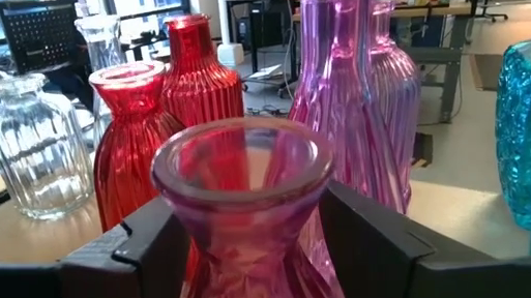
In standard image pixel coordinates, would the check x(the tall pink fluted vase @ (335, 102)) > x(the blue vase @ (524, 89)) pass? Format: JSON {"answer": "no"}
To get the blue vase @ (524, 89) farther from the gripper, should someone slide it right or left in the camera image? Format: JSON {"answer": "right"}
